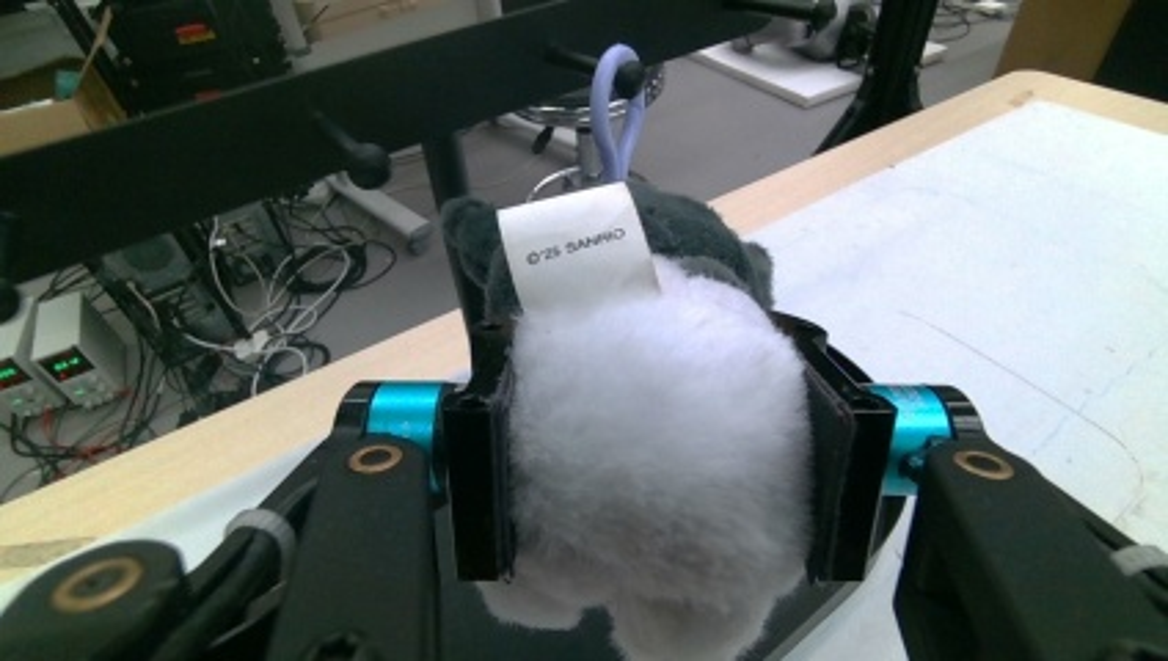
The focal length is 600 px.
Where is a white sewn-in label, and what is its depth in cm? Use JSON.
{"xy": [574, 235], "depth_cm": 8.7}
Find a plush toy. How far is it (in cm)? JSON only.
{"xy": [659, 428], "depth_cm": 7.6}
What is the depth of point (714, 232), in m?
0.115
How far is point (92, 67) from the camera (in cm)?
190.1
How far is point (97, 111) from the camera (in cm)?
178.9
